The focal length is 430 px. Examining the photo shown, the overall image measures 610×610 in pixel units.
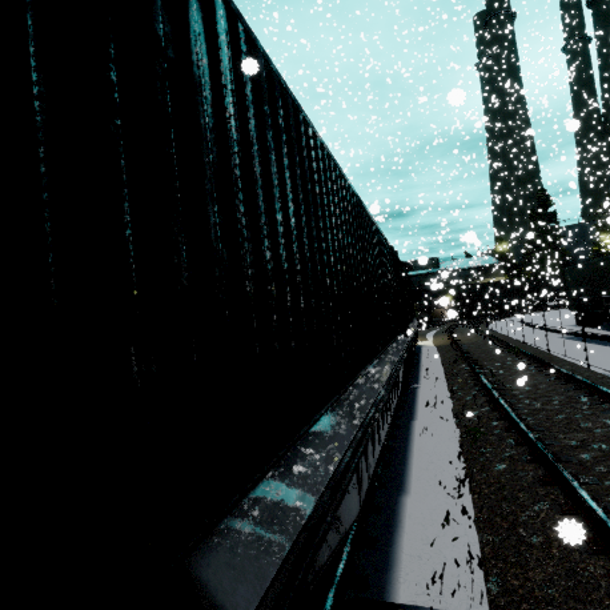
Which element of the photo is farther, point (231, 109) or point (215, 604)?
point (231, 109)

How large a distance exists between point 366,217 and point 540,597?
5347mm

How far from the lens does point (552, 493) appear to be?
4715mm

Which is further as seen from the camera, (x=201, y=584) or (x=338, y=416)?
(x=338, y=416)

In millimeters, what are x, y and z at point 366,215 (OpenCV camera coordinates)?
(1083, -1541, 7142)

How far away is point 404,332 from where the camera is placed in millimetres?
11727

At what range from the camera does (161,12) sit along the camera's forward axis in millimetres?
1678

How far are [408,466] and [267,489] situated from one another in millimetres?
4911

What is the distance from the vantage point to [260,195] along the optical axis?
2.37 metres

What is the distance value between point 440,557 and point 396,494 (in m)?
1.30

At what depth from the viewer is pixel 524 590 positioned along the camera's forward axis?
3.38 metres

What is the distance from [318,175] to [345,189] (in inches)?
56.1

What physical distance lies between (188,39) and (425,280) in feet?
229

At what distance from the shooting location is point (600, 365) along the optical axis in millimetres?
13575

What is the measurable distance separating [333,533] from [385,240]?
819 centimetres

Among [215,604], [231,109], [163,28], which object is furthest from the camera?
[231,109]

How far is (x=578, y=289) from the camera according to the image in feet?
77.1

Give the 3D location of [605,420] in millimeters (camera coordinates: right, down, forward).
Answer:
(5245, 1999, 6965)

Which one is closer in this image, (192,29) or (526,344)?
(192,29)

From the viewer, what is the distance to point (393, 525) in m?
4.58

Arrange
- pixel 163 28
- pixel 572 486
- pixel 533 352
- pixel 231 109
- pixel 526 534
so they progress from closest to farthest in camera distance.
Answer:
1. pixel 163 28
2. pixel 231 109
3. pixel 526 534
4. pixel 572 486
5. pixel 533 352

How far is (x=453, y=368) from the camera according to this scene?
14926 mm

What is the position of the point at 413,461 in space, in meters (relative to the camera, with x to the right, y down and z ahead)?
(1.67, 2.35, 6.36)
